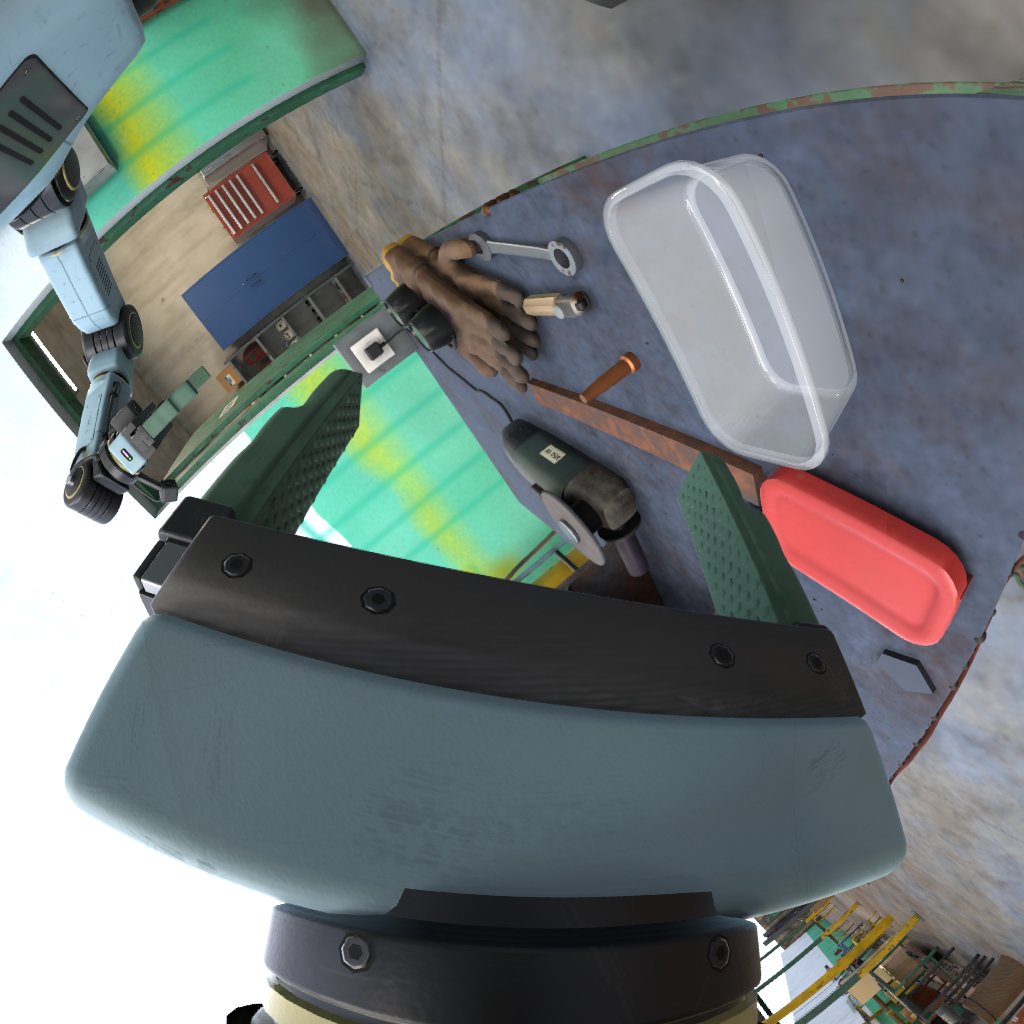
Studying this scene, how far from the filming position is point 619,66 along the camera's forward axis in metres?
0.774

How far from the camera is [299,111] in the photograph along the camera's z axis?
247.8cm

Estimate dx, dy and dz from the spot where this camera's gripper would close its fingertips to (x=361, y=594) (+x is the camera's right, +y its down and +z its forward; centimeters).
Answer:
(-2.6, 3.5, -9.1)

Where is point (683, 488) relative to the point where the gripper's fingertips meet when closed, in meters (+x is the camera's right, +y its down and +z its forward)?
(0.053, 0.016, 0.007)

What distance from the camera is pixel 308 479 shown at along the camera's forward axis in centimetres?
11.0

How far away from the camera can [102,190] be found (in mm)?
1141

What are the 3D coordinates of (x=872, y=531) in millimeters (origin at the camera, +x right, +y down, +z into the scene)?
(218, 12, 232)

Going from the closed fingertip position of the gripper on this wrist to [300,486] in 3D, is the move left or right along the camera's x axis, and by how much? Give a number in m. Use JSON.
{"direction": "left", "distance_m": 0.056}

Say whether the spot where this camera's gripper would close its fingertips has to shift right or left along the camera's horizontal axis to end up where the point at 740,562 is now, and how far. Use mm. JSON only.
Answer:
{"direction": "right", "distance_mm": 53}

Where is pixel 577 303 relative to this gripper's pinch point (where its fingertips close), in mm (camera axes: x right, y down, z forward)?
(50, -153, 226)

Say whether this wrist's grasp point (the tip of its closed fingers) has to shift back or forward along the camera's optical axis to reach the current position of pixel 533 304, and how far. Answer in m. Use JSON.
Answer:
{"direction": "forward", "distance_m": 0.288}

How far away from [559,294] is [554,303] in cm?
1.1

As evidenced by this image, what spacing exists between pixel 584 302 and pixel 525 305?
9.6 cm

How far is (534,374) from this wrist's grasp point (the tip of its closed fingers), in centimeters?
50.9

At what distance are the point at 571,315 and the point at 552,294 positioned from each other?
0.040m

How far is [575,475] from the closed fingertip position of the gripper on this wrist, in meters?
0.497

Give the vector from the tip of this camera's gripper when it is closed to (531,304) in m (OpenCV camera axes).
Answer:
(0.013, -0.181, 0.292)

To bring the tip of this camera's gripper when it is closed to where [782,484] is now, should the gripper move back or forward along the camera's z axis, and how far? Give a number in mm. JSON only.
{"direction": "forward", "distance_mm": 140}

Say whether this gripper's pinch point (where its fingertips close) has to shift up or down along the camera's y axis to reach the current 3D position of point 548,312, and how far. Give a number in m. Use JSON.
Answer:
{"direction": "up", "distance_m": 0.163}

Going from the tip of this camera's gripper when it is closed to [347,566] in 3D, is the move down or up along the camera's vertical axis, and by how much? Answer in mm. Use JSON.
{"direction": "down", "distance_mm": 32}
